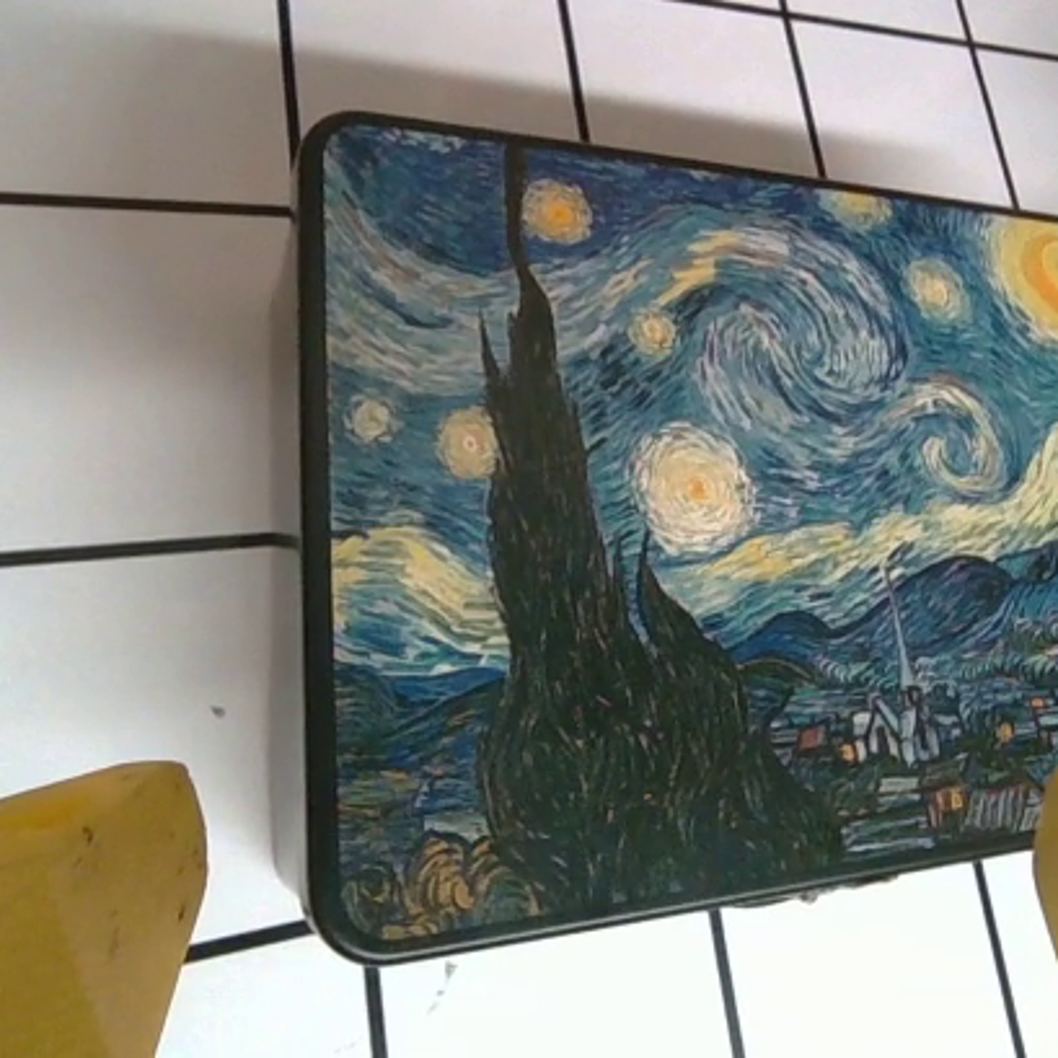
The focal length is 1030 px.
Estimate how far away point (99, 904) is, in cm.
7.7
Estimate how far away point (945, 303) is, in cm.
28.5
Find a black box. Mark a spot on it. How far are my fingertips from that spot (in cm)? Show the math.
Where the fingertips would meet: pixel (620, 815), depth ~ 9.4 cm
Black box: pixel (743, 539), depth ~ 23.8 cm
Ahead = object depth - fingertip depth = 23.8 - 9.4 = 14.4 cm
Right of the fingertips ~ 3.1 cm
Down from the fingertips ~ -1.2 cm
Distance = sqrt(ahead**2 + right**2 + down**2) = sqrt(14.4**2 + 3.1**2 + (-1.2)**2) = 14.8 cm
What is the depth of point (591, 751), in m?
0.210
